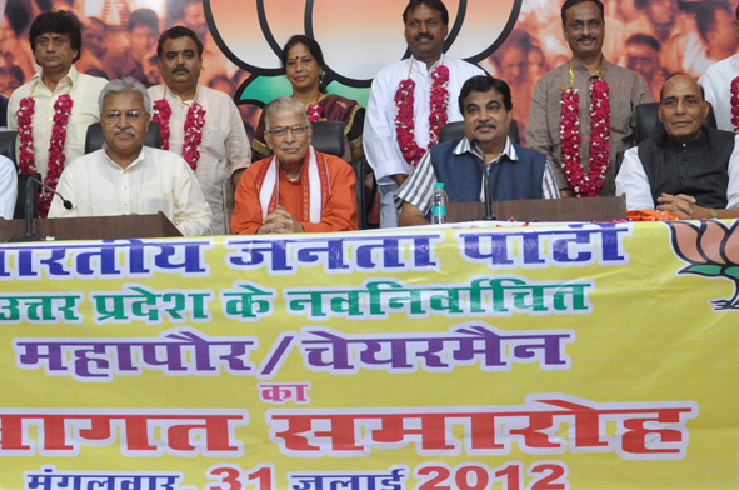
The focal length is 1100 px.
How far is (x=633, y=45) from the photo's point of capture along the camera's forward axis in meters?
5.32

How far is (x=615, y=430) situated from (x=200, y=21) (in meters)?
3.60

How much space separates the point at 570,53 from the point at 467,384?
3.04 meters

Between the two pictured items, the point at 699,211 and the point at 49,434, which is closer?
the point at 49,434

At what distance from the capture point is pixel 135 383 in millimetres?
2695

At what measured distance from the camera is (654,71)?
209 inches

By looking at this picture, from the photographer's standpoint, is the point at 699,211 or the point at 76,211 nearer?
the point at 699,211

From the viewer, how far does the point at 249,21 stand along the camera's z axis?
5.51 meters

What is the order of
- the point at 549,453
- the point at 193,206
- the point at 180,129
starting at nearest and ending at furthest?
1. the point at 549,453
2. the point at 193,206
3. the point at 180,129

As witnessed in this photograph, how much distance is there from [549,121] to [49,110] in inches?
87.9

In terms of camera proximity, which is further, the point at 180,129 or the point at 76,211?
the point at 180,129

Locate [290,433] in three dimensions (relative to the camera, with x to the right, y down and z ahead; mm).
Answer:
(-191, 454, 2656)

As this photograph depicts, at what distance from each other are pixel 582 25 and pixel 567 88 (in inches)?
10.6

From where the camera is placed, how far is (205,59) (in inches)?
218

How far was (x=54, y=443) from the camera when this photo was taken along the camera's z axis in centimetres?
271

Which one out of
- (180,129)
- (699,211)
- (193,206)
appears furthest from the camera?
(180,129)

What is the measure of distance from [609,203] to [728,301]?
0.48 meters

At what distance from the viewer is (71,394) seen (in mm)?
2712

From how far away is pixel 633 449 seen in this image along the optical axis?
8.61ft

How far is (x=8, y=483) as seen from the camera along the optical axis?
8.92 feet

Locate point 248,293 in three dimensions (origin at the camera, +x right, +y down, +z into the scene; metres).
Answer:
(-0.30, 0.12, 2.67)

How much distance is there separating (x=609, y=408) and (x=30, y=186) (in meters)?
1.66

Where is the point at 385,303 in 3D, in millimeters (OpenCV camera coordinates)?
(38, 139, 2648)
